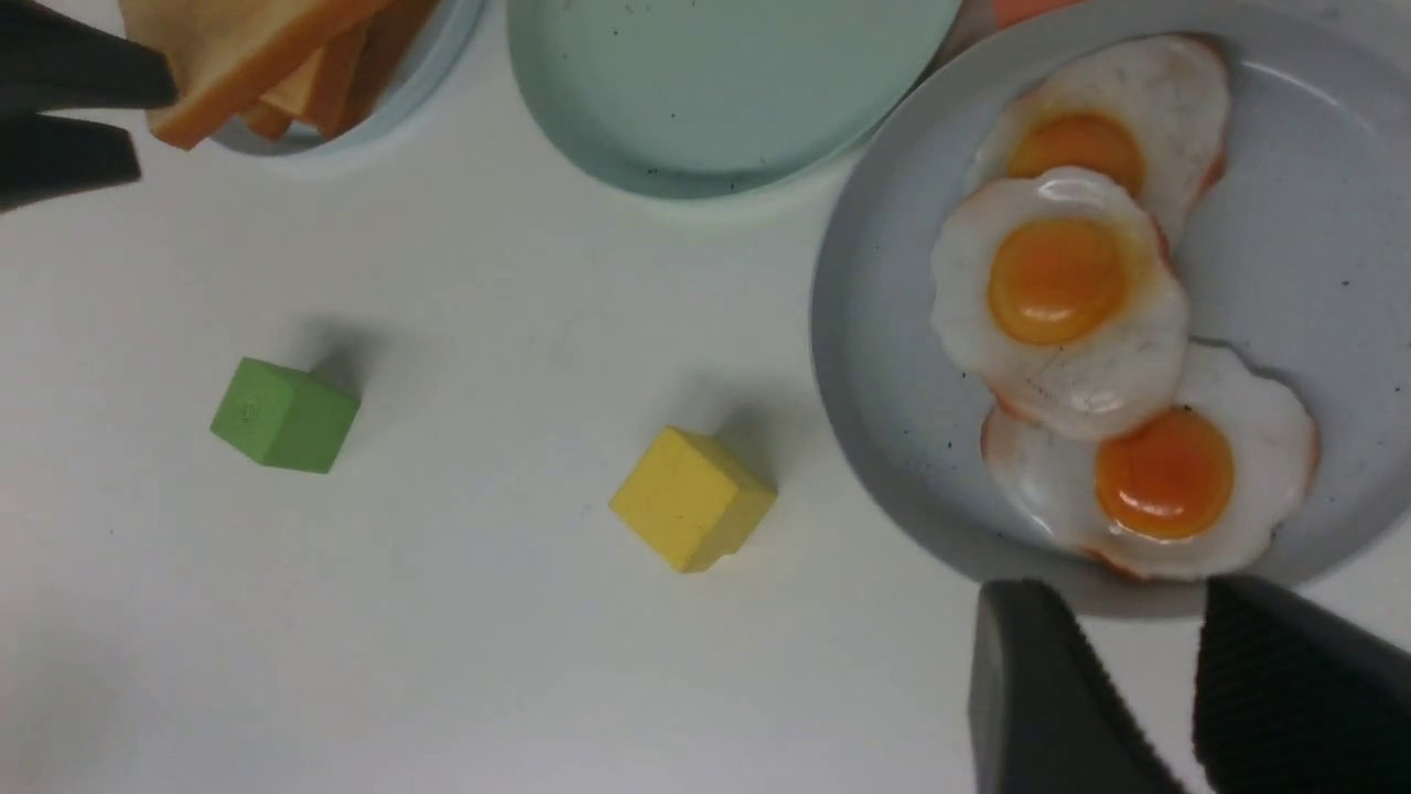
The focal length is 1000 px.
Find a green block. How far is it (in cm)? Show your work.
Position in the image: (287, 415)
Opposite edges: (262, 465), (305, 373)
Span in the image = √((305 − 262)² + (465 − 373)²) = 102 px
True span ≈ 4.0 cm
Depth = focal length × true span / span in the image = 1000 × 4.0 / 102 = 39.2 cm
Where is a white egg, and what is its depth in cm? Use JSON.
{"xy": [1149, 475], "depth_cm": 29.1}
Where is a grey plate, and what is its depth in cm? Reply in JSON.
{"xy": [1295, 249], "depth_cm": 29.5}
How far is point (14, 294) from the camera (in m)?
0.531
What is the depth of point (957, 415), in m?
0.326
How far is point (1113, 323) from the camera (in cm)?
29.5
